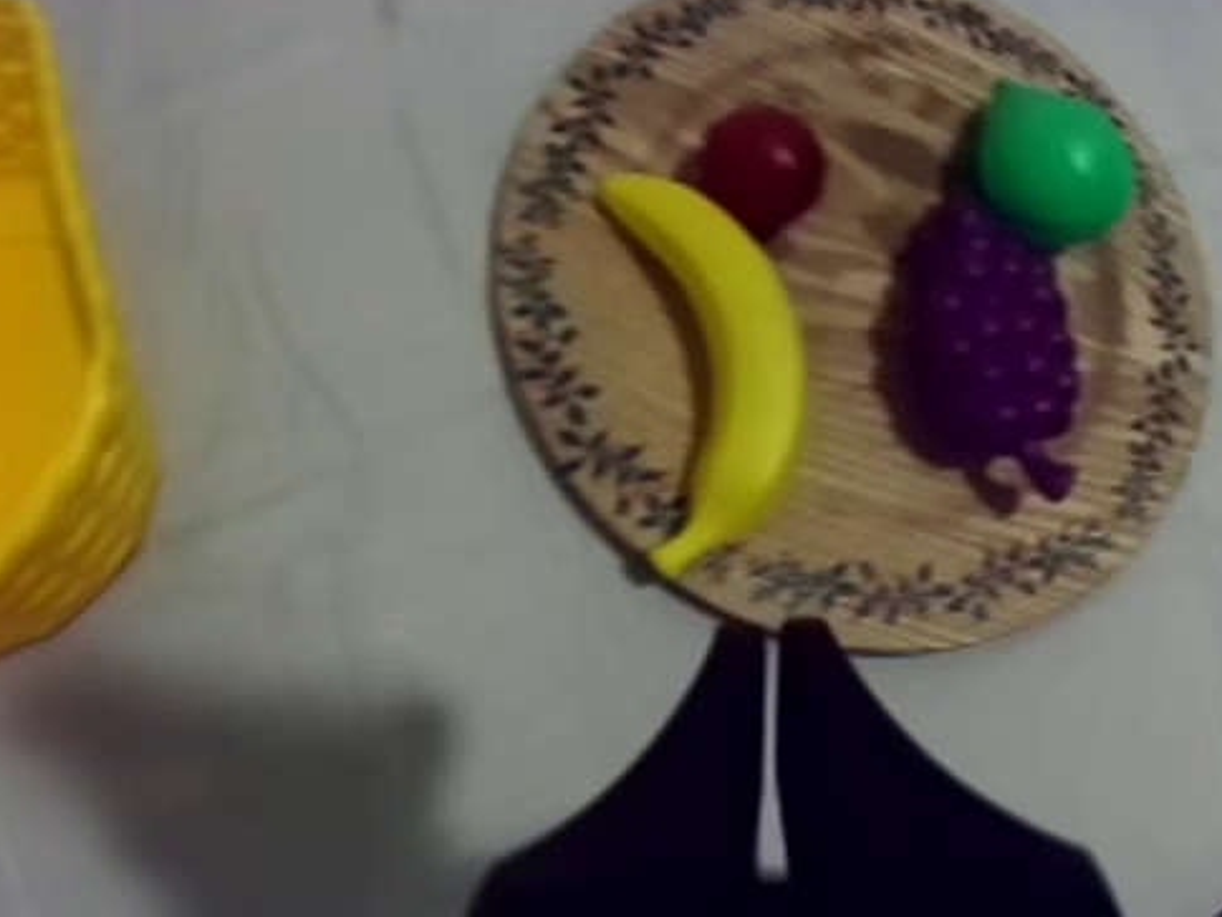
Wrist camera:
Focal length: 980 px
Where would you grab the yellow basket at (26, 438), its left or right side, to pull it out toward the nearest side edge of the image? Left.
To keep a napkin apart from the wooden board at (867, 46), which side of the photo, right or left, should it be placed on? Left.
